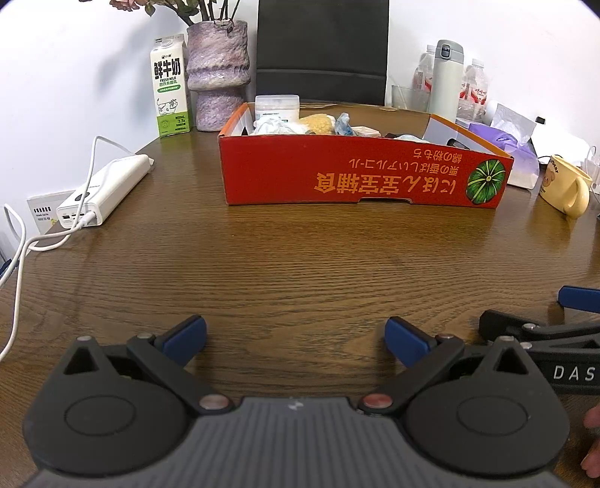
| depth of the spot at (483, 199) | 10.9 inches |
| depth of the spot at (282, 143) | 9.1 inches |
| depth of the spot at (225, 14) | 14.7 inches |
| depth of the spot at (247, 146) | 9.1 inches |
| depth of the spot at (503, 301) | 6.7 inches |
| depth of the spot at (318, 216) | 10.1 inches |
| the spot at (287, 217) observed depth | 10.0 inches |
